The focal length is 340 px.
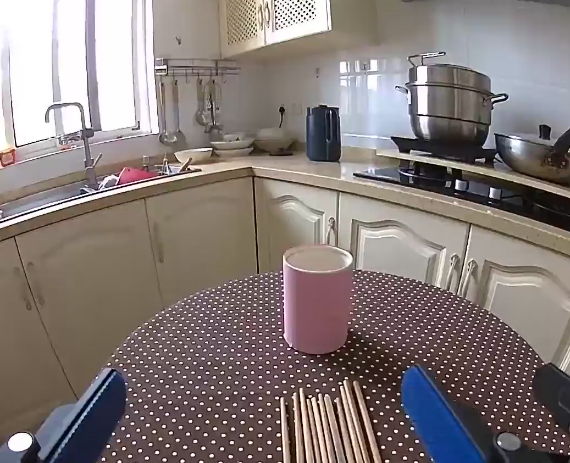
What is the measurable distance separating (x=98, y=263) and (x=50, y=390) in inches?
19.83

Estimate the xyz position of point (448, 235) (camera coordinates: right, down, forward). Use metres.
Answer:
(0.408, 0.000, 0.776)

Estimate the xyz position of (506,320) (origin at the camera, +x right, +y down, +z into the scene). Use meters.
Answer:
(0.550, 0.198, 0.683)

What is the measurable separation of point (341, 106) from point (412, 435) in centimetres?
160.1

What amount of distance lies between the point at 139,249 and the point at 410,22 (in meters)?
1.420

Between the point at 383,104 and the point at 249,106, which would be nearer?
the point at 383,104

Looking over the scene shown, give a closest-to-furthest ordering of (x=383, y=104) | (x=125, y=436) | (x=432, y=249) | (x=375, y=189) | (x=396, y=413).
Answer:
(x=125, y=436) < (x=396, y=413) < (x=432, y=249) < (x=375, y=189) < (x=383, y=104)

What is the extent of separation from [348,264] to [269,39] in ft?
4.570

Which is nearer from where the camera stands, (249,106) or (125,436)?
(125,436)

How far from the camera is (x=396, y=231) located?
895 millimetres

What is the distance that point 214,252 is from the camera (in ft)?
4.093

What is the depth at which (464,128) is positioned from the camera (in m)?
0.882

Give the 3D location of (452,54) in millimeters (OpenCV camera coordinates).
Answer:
(680, -737, 1115)

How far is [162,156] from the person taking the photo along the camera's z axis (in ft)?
5.024

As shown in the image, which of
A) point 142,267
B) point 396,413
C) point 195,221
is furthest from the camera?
point 195,221

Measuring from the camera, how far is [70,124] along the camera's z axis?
4.356ft

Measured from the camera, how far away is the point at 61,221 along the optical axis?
83.3cm

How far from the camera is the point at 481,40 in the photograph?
1.002 metres

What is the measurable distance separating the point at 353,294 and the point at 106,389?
478mm

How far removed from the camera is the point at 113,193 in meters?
0.945

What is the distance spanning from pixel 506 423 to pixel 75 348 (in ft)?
3.817

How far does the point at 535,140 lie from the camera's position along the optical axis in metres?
0.684

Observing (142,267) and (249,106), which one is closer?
(142,267)
